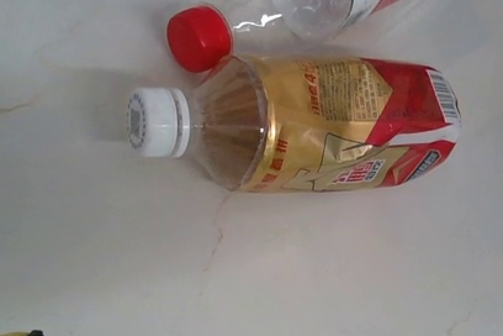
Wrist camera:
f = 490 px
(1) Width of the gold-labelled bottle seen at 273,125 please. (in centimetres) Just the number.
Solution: 6.3
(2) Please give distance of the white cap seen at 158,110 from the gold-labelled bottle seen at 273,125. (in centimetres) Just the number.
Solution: 4.8
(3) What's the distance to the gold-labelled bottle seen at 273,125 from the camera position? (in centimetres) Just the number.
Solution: 21.0
